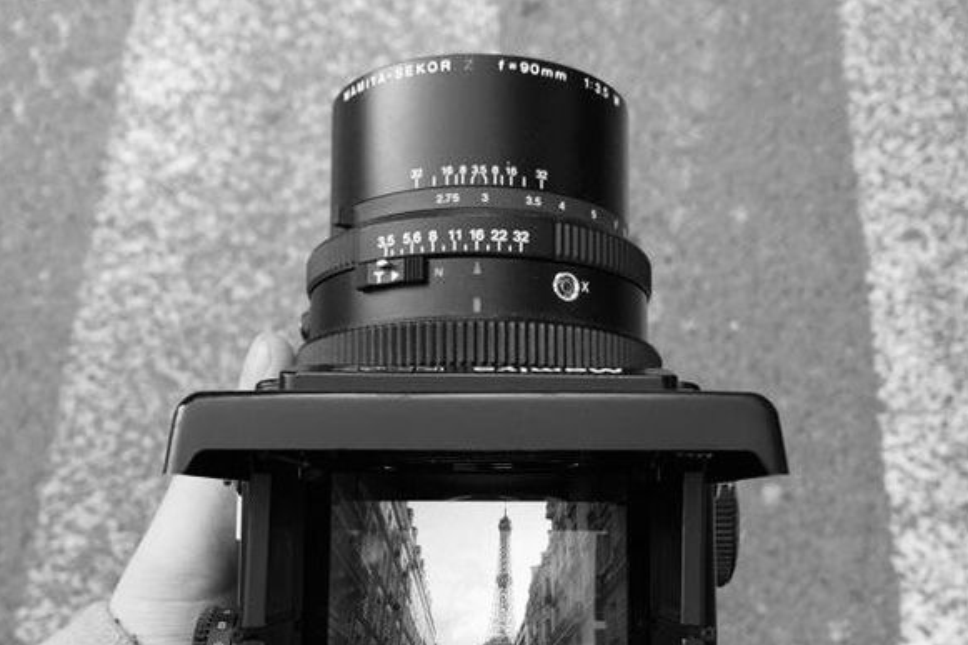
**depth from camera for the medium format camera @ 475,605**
It's about 443 mm away.

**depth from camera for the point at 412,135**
It's about 476 mm away.

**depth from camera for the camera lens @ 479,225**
It's about 470 mm away.

